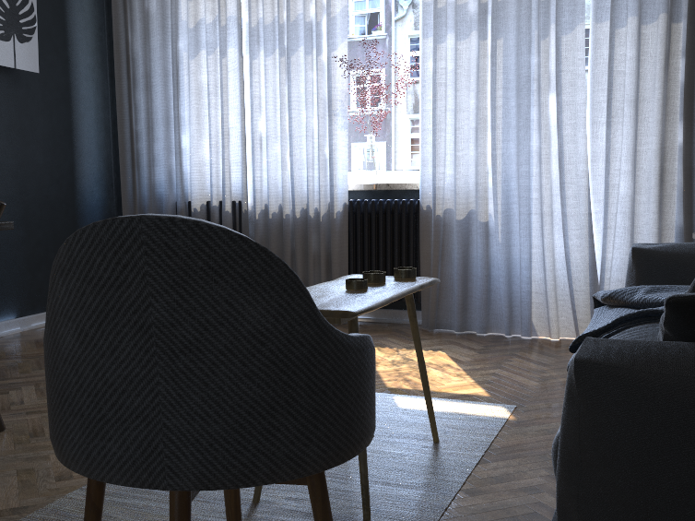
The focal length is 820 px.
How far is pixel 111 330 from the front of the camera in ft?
4.22

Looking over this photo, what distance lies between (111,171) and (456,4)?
2.59m

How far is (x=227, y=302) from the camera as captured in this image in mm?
1265

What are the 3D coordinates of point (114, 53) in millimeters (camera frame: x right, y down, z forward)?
(-1506, -1340, 5285)

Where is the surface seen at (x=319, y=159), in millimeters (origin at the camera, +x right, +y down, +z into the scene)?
(-166, -590, 4801)

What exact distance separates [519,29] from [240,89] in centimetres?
168

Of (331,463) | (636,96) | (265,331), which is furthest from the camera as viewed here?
(636,96)

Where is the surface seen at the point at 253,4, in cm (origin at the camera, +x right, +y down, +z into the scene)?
(-55, -151, 488)

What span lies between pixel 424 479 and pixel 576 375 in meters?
1.18

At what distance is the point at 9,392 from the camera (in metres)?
3.34

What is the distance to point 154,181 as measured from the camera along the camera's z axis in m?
5.33

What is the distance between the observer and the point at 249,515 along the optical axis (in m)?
2.07

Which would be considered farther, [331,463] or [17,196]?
[17,196]

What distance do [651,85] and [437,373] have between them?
1.83 m

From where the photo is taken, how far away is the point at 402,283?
2482 mm

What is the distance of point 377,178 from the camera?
194 inches

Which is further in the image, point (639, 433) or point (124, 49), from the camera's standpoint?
point (124, 49)

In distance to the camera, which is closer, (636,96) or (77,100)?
(636,96)

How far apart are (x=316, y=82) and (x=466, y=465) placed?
293 centimetres

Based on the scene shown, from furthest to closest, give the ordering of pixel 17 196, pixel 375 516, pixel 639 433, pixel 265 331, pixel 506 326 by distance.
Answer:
1. pixel 17 196
2. pixel 506 326
3. pixel 375 516
4. pixel 265 331
5. pixel 639 433

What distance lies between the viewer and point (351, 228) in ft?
15.9

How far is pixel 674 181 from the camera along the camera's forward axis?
4.15m

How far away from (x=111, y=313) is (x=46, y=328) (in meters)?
0.21
